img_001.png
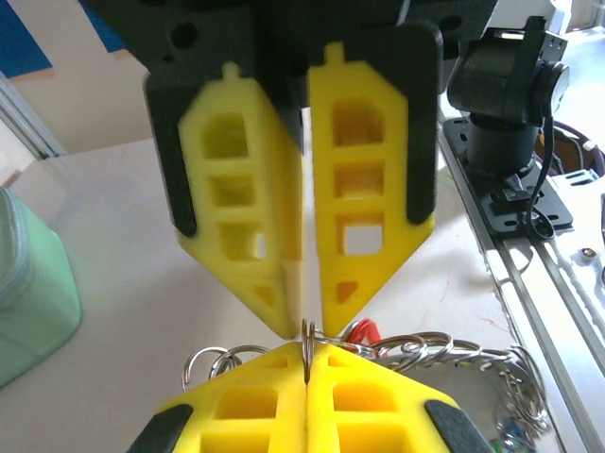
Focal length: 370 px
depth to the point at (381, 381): 7.2 centimeters
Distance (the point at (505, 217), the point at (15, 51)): 80.0 centimeters
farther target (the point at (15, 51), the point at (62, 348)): the point at (15, 51)
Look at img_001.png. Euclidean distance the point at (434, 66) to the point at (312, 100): 2.4 centimeters
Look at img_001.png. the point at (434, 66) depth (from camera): 7.0 centimeters
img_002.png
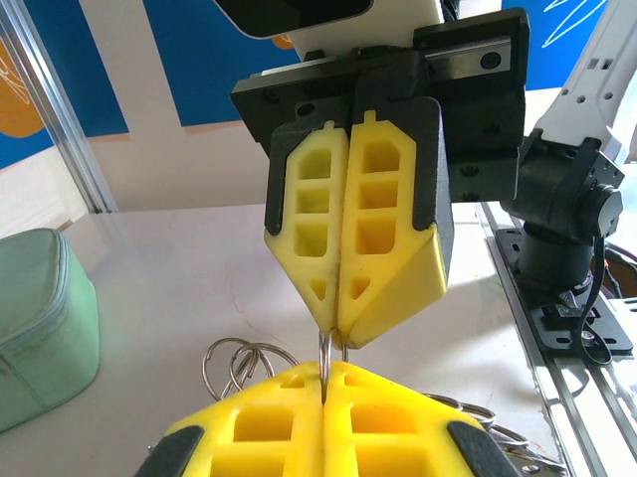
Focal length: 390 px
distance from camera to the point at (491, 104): 13.1 centimeters
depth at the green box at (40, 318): 33.1 centimeters
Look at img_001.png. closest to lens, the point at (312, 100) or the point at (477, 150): the point at (312, 100)
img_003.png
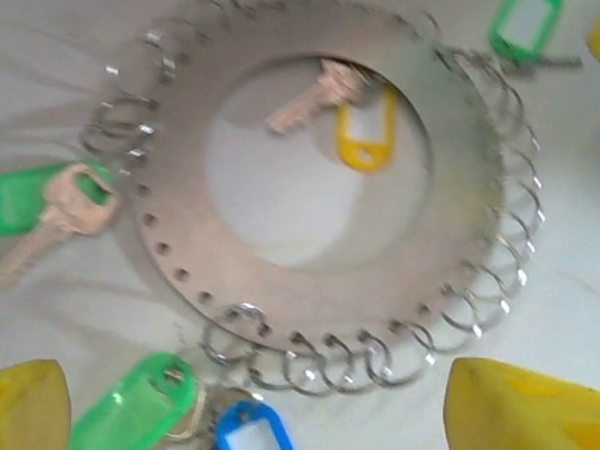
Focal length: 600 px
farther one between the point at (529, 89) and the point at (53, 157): the point at (529, 89)
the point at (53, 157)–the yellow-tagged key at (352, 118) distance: 11.4 centimeters
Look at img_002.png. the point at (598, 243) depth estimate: 32.6 centimeters
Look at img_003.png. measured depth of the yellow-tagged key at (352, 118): 23.2 centimeters
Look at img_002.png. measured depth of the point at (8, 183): 64.8 centimeters
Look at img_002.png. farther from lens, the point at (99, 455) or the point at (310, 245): the point at (99, 455)
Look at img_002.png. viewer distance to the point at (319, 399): 7.4 centimeters
